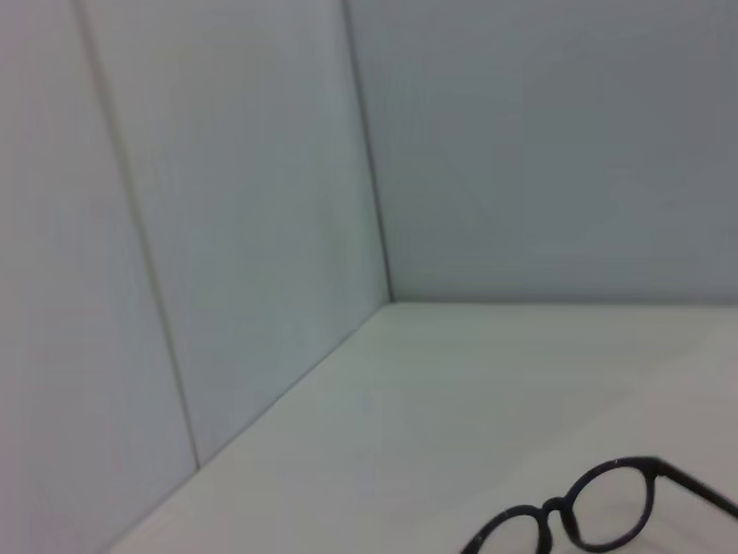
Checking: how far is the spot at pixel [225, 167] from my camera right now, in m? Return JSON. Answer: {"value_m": 0.62}
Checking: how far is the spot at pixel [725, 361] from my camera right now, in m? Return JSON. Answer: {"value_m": 0.67}
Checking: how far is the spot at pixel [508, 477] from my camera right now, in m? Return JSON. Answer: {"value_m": 0.54}
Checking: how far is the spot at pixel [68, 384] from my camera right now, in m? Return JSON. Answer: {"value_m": 0.48}
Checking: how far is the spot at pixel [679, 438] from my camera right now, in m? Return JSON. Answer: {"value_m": 0.57}
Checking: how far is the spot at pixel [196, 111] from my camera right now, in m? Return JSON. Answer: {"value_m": 0.59}
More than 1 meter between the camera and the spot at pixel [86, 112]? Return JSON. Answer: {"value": false}
